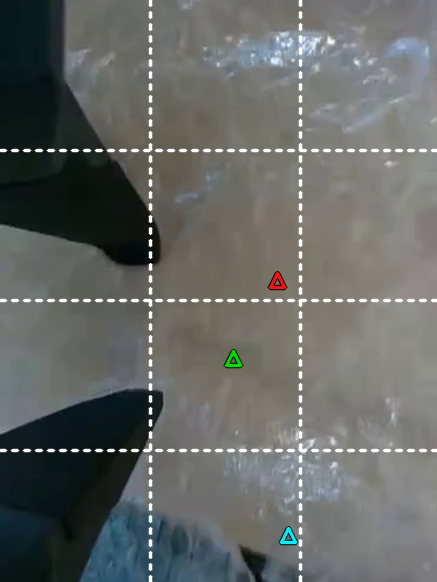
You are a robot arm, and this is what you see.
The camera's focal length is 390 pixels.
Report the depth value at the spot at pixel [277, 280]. around 4.1 inches
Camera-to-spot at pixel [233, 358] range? around 4.3 inches
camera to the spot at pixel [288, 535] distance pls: around 4.8 inches
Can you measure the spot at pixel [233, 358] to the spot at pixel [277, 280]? around 1.0 inches
